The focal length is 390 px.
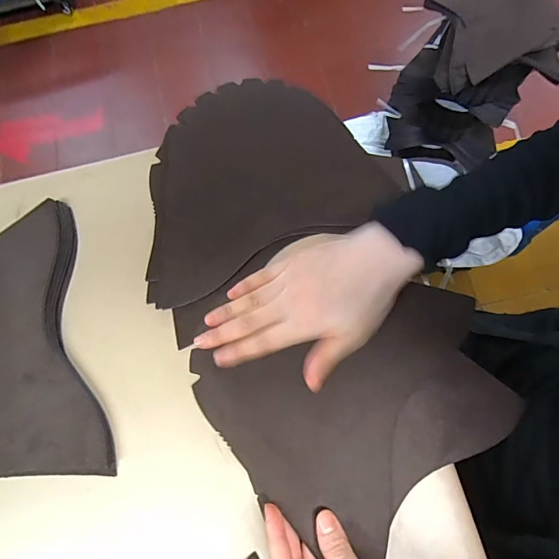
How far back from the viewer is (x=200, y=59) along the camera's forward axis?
4.939ft

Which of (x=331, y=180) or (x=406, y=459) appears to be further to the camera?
(x=331, y=180)

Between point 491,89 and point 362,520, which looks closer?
point 362,520

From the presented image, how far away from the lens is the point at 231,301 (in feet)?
1.091

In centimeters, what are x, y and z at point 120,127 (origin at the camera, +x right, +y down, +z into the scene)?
(-56.4, -53.7, 137.9)

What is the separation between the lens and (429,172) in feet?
2.736

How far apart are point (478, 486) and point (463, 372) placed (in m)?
0.160

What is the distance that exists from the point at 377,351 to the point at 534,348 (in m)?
0.194

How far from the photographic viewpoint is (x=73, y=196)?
1.289 ft

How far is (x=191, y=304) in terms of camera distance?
0.343 m

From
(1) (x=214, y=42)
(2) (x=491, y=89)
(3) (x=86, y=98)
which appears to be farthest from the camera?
(1) (x=214, y=42)

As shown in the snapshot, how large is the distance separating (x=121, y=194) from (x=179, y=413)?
222 millimetres

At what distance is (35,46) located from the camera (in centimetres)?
143.6

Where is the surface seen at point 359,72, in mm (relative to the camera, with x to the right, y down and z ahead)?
(257, -668, 1257)

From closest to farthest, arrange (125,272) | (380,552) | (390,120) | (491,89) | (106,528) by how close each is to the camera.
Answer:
(380,552) < (106,528) < (125,272) < (491,89) < (390,120)

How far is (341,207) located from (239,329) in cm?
14.3

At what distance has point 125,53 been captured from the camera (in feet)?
4.810

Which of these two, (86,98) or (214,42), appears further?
(214,42)

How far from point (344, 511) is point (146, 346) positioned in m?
0.202

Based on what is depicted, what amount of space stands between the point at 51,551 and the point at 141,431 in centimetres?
10.4

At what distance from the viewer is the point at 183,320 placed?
340 millimetres

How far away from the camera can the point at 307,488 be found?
28.7cm

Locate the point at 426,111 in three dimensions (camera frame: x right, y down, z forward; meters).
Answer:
(0.342, -0.390, 0.905)
